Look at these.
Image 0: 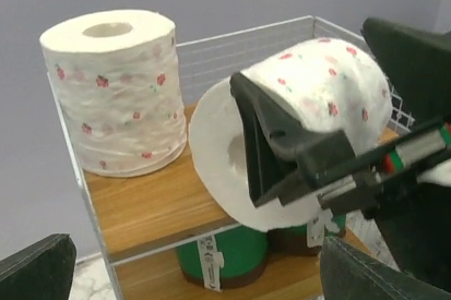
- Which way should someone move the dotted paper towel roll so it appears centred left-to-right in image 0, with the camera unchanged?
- right
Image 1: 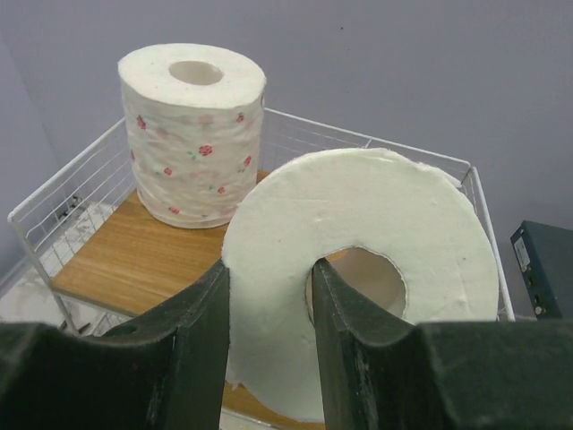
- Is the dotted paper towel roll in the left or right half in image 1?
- left
